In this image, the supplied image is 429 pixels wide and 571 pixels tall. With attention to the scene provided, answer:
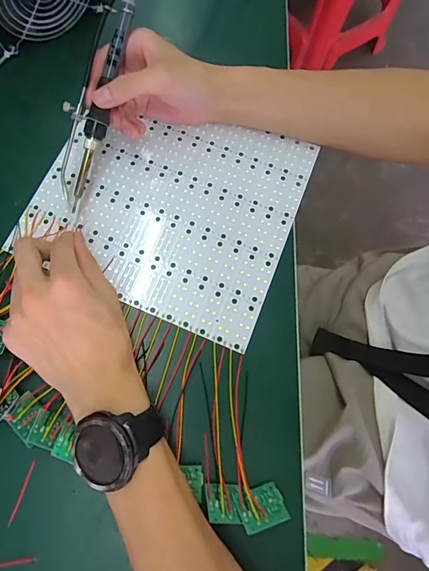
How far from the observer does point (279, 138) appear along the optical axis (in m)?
0.42

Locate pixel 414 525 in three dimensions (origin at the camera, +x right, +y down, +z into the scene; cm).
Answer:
(18.6, 22.6, 42.1)

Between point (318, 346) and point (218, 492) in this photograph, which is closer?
point (218, 492)

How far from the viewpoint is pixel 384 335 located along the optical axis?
48.9cm

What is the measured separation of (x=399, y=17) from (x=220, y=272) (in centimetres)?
156.5

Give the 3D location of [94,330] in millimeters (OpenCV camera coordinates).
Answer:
(-85, 31, 275)

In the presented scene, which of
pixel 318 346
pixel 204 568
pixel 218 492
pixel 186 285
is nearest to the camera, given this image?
pixel 204 568

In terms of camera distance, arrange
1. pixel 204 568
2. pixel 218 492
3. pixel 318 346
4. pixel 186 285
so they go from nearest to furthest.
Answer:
pixel 204 568, pixel 218 492, pixel 186 285, pixel 318 346

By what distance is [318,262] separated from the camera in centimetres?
122.7

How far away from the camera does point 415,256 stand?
22.02 inches

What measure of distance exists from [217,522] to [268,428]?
0.268 feet

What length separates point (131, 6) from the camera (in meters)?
0.33

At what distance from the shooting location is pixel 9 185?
0.37 m

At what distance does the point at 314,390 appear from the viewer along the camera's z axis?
1.590 ft

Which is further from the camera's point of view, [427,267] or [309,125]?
[427,267]

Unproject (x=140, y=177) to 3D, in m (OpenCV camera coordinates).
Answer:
(-0.074, -0.107, 0.386)

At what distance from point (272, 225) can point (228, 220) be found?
4.2 centimetres

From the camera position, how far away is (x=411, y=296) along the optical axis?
498 millimetres

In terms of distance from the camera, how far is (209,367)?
0.35 m

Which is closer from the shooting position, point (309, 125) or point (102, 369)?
point (102, 369)

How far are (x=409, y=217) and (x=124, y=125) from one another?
1.13 metres

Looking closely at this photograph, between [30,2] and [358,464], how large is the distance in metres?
0.56

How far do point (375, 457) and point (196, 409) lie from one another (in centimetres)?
19.6
